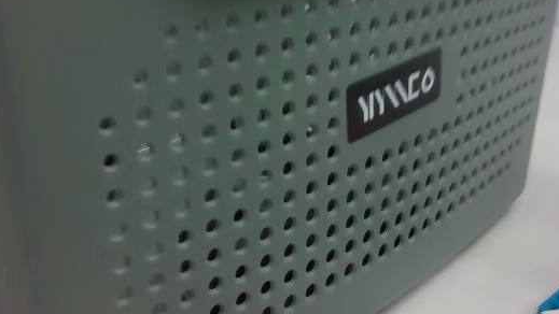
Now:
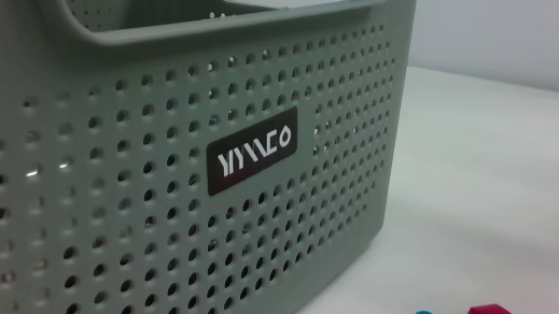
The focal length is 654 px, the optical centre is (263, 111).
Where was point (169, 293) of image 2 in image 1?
[308, 244]
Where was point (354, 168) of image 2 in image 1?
[499, 121]
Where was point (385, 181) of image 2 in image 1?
[529, 138]
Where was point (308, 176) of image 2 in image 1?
[450, 127]
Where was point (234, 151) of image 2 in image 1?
[374, 94]
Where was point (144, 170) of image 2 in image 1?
[283, 111]
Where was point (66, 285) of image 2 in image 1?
[207, 229]
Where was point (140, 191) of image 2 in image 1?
[279, 134]
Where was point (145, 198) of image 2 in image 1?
[284, 141]
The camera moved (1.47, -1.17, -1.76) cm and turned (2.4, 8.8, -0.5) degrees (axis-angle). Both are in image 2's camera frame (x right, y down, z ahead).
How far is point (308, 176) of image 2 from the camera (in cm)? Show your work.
Same point in image 1: (450, 127)
Lens distortion: small
Without the rotation = (450, 127) rotated by (-2.4, -8.8, 0.5) degrees = (345, 155)
Parallax in x = 345 - 308 = 37 px
Pixels from centre = 345 - 263 = 82 px
Depth = (focal length * move right - pixels from centre * move ahead) / parallax = (654 * 1.47 - 82 * (-1.76)) / 37 = (961.38 - (-144.32)) / 37 = 1105.7 / 37 = 29.9 cm
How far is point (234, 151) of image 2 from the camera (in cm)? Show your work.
Same point in image 1: (374, 94)
Lens distortion: small
Without the rotation = (374, 94) rotated by (-2.4, -8.8, 0.5) degrees = (273, 122)
Parallax in x = 273 - 234 = 39 px
Pixels from centre = 273 - 263 = 10 px
Depth = (focal length * move right - pixels from centre * move ahead) / parallax = (654 * 1.47 - 10 * (-1.76)) / 39 = (961.38 - (-17.6)) / 39 = 978.98 / 39 = 25.1 cm
